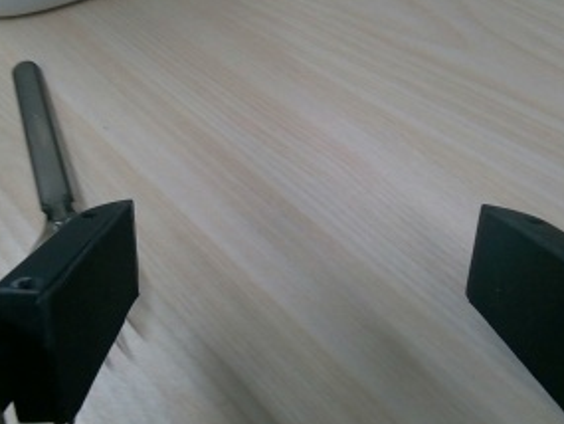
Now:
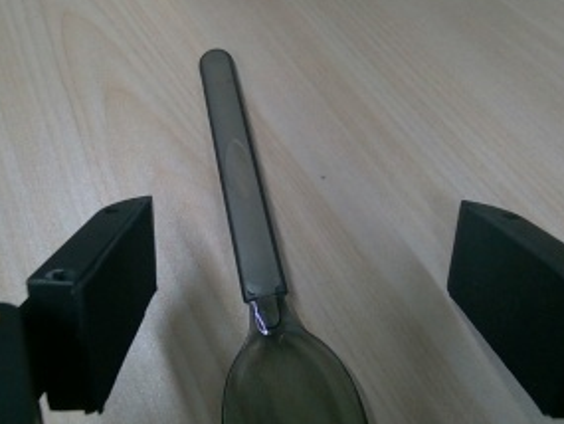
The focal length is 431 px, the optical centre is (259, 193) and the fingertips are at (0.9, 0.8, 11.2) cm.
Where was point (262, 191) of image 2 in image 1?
[56, 142]
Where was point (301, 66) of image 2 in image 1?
[90, 61]
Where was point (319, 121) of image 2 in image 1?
[103, 94]
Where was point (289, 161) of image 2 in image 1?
[81, 123]
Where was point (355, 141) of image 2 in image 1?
[128, 101]
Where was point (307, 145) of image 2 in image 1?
[94, 110]
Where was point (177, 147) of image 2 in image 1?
out of view
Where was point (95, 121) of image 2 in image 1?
out of view
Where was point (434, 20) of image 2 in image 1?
[184, 15]
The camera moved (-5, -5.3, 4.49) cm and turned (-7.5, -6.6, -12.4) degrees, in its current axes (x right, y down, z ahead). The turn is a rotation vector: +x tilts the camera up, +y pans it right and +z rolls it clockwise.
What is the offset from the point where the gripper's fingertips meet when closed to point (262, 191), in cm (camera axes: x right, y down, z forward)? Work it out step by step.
In image 1: (56, 142)
Lens distortion: small
Without the rotation = (56, 142) rotated by (7.5, 6.6, 12.4) degrees = (130, 51)
Shift in y = 51 - 191 = -140 px
Pixels from centre = 51 - 193 = -142 px
Depth = (focal length * move down - pixels from centre * move ahead) / shift = (431 * (-5.3) - (-142) * 4.49) / (-140) = (-2284.3 - (-637.58)) / (-140) = -1646.72 / (-140) = 11.8 cm
Right of the camera = (x - centre x) * depth / focal length = (262 - 259) * 11.8 / 431 = 0.1 cm
Down from the camera = (y - centre y) * depth / focal length = (191 - 193) * 11.8 / 431 = -0.1 cm
Offset = (right, down, depth) - fingertips = (0.1, -0.1, 11.8) - (0.9, 0.8, 11.2) = (-0.8, -0.9, 0.6) cm
Would the fingertips close on that exact spot? maybe
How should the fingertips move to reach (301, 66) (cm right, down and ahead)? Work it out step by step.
In image 1: (90, 61)
Lens distortion: small
Without the rotation = (90, 61) rotated by (7.5, 6.6, 12.4) degrees = (176, -27)
Shift in x = 176 - 301 = -125 px
Pixels from centre = 176 - 259 = -83 px
Depth = (focal length * move right - pixels from centre * move ahead) / shift = (431 * (-5) - (-83) * 4.49) / (-125) = (-2155 - (-372.67)) / (-125) = -1782.33 / (-125) = 14.3 cm
Right of the camera = (x - centre x) * depth / focal length = (301 - 259) * 14.3 / 431 = 1.4 cm
Down from the camera = (y - centre y) * depth / focal length = (66 - 193) * 14.3 / 431 = -4.2 cm
Offset = (right, down, depth) - fingertips = (1.4, -4.2, 14.3) - (0.9, 0.8, 11.2) = (0.5, -5.0, 3.1) cm
Would the fingertips close on that exact spot? no
